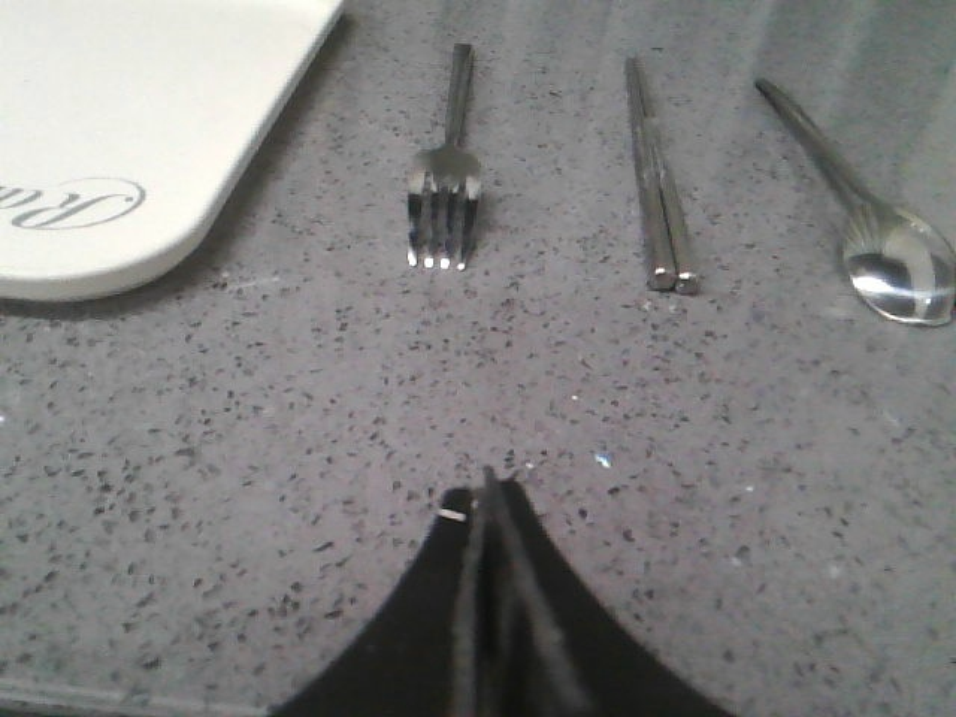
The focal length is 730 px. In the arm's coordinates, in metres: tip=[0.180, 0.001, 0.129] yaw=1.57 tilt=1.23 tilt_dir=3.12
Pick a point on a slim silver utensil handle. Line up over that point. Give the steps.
Slim silver utensil handle: pixel (463, 59)
Where the gripper would land: (484, 632)
Offset right in the image ≈ -0.007 m
Offset up in the image ≈ 0.278 m
Image right, in the arm's axes = (cos(yaw), sin(yaw)) = (cos(1.57), sin(1.57)) = (0.001, 1.000)
Image up, in the arm's axes = (-sin(yaw), cos(yaw)) = (-1.000, 0.001)
Move = offset right · image right + offset up · image up = -0.007 · (0.001, 1.000) + 0.278 · (-1.000, 0.001) = (-0.278, -0.007) m
Target = tip + move = (0.180, 0.001) + (-0.278, -0.007) = (-0.098, -0.006) m
Distance to move = √((-0.278)² + (-0.007)²) = 0.278 m
Lined up already (within 0.02 m)? 0.278 ≥ 0.02, so no
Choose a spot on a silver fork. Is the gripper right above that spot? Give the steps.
Silver fork: pixel (445, 172)
Where the gripper would land: (484, 632)
Offset right in the image ≈ -0.011 m
Offset up in the image ≈ 0.143 m
Image right, in the arm's axes = (cos(yaw), sin(yaw)) = (cos(1.57), sin(1.57)) = (0.001, 1.000)
Image up, in the arm's axes = (-sin(yaw), cos(yaw)) = (-1.000, 0.001)
Move = offset right · image right + offset up · image up = -0.011 · (0.001, 1.000) + 0.143 · (-1.000, 0.001) = (-0.143, -0.011) m
Target = tip + move = (0.180, 0.001) + (-0.143, -0.011) = (0.037, -0.010) m
Distance to move = √((-0.143)² + (-0.011)²) = 0.143 m
Lined up (within 0.02 m)? 0.143 ≥ 0.02, so no
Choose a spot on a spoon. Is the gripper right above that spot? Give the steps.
Spoon: pixel (898, 260)
Where the gripper would land: (484, 632)
Offset right in the image ≈ 0.136 m
Offset up in the image ≈ 0.132 m
Image right, in the arm's axes = (cos(yaw), sin(yaw)) = (cos(1.57), sin(1.57)) = (0.001, 1.000)
Image up, in the arm's axes = (-sin(yaw), cos(yaw)) = (-1.000, 0.001)
Move = offset right · image right + offset up · image up = 0.136 · (0.001, 1.000) + 0.132 · (-1.000, 0.001) = (-0.132, 0.136) m
Target = tip + move = (0.180, 0.001) + (-0.132, 0.136) = (0.048, 0.137) m
Distance to move = √((-0.132)² + 0.136²) = 0.190 m
Lined up (within 0.02 m)? 0.190 ≥ 0.02, so no
